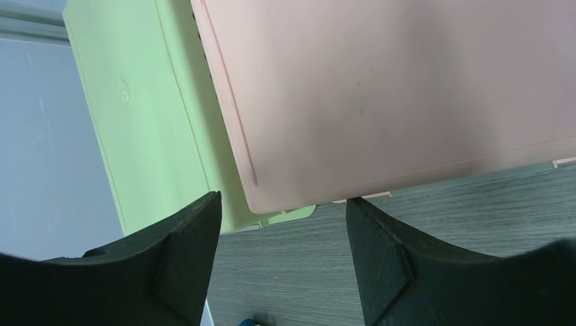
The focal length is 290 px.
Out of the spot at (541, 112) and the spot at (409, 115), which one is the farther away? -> The spot at (409, 115).
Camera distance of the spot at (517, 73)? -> Around 8.4 cm.
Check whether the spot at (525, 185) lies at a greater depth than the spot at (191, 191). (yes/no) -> No.
